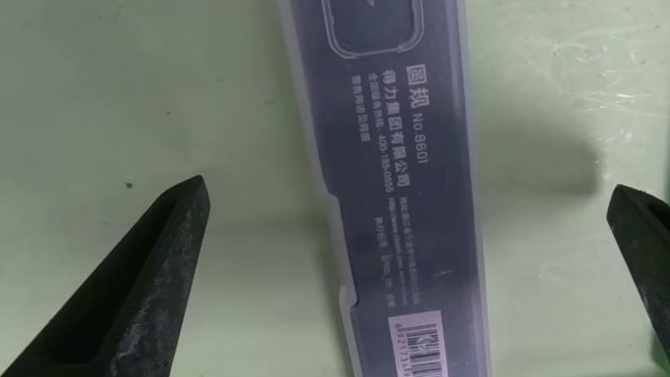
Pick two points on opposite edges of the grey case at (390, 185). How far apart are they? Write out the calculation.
Physical size ≈ 3.2 cm
Edge pixels: (325, 192), (474, 177)
Size in the image = √((474 - 325)² + (192 - 177)²) = 150 px
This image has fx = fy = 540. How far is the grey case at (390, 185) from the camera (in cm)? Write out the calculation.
Distance = focal length · physical size / size in the image = 540 · 3.2 / 150 = 11.5 cm
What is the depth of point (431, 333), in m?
0.133
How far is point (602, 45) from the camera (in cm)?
11.9
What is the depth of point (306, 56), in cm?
10.6
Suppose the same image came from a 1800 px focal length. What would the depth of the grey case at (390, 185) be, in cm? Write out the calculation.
Distance = focal length · physical size / size in the image = 1800 · 3.2 / 150 = 38.4 cm
